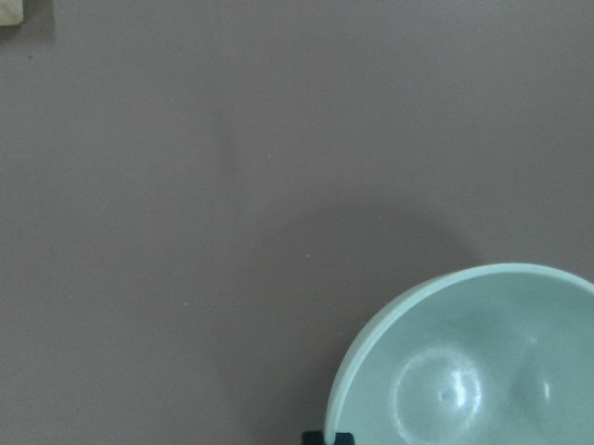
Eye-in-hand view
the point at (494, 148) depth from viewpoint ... 21.2 centimetres
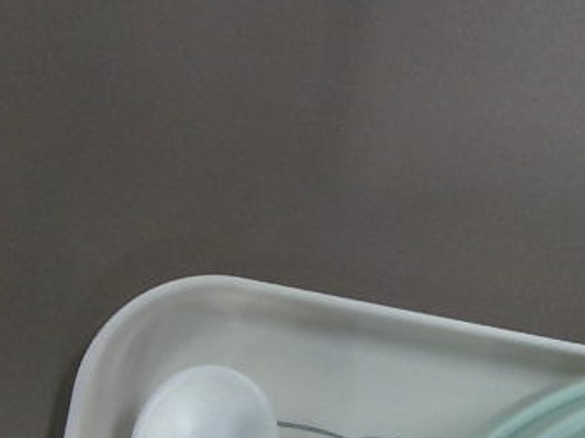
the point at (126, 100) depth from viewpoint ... 21.9 centimetres
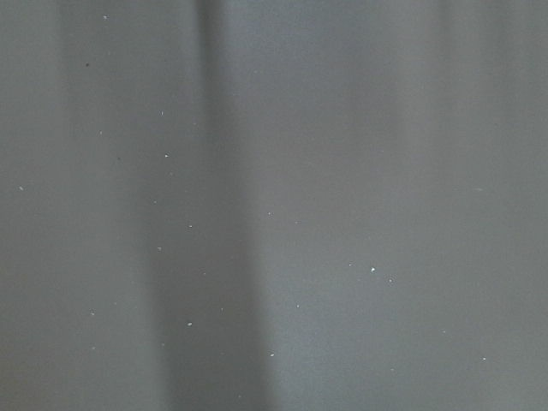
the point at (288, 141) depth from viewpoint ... 33.8 centimetres
